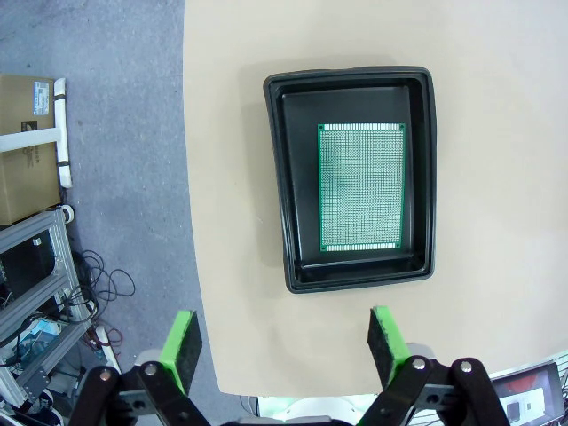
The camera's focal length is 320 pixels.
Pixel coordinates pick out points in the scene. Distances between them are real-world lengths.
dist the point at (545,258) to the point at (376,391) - 27.8 cm
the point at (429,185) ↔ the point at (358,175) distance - 6.4 cm
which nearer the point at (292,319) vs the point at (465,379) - The point at (465,379)
